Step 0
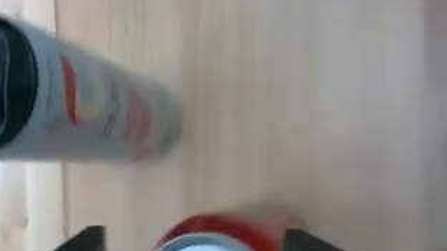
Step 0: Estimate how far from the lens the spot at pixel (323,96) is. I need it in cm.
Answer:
About 29.1 cm.
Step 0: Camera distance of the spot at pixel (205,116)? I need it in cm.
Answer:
Roughly 30.7 cm.
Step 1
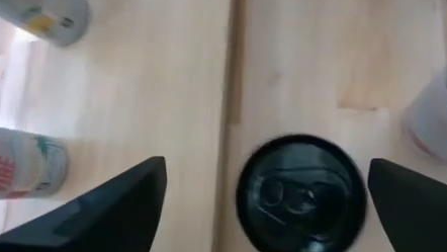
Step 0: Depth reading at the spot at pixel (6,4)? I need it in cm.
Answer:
The camera is 40.7 cm from the spot at pixel (6,4).
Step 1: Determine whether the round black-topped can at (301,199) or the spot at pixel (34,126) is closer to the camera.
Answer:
The round black-topped can at (301,199) is closer.
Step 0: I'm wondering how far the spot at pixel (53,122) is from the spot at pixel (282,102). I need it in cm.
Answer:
They're about 16.0 cm apart.
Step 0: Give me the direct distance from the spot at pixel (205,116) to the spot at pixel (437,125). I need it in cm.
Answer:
Straight line: 14.7 cm.
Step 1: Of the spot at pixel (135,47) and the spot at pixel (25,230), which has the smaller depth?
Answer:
Should be the spot at pixel (25,230).
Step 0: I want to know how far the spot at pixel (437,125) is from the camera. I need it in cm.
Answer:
I'd estimate 31.7 cm.
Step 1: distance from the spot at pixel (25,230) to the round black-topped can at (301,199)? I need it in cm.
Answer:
Around 10.3 cm.
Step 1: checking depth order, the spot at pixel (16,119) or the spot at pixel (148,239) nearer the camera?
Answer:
The spot at pixel (148,239) is nearer the lens.
